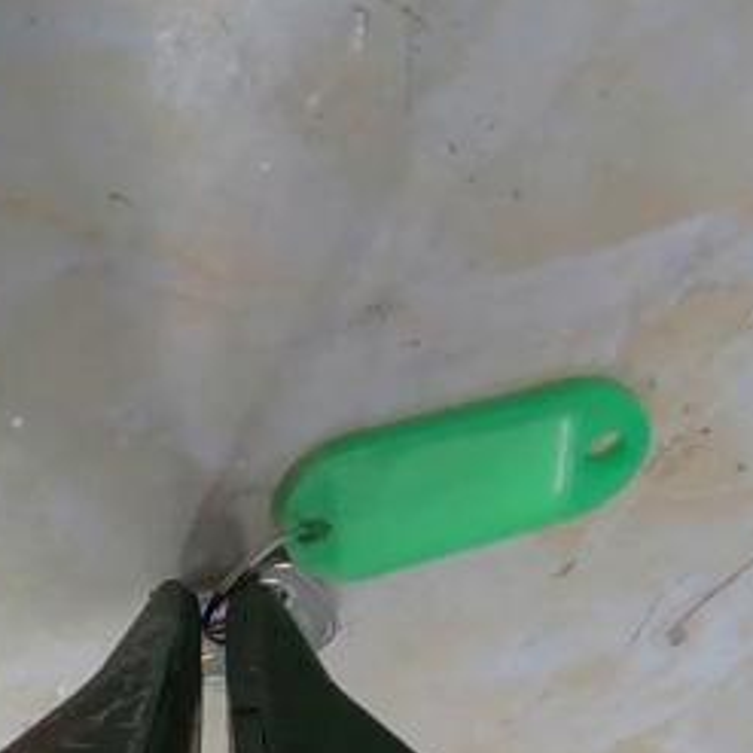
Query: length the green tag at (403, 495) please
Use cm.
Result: I'd say 5.0cm.
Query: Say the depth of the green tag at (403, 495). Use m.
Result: It's about 0.148m away.
